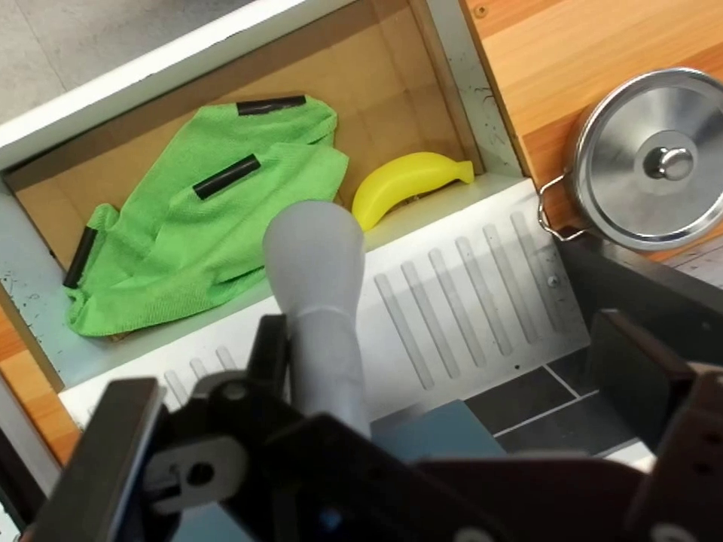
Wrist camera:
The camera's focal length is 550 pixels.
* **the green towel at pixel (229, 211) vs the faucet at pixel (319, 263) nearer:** the faucet
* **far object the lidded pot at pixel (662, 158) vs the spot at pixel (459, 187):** the spot at pixel (459, 187)
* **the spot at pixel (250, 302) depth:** 14 inches
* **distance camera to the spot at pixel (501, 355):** 14 inches
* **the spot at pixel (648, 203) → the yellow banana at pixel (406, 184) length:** 6 inches
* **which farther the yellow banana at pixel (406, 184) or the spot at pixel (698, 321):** the yellow banana at pixel (406, 184)
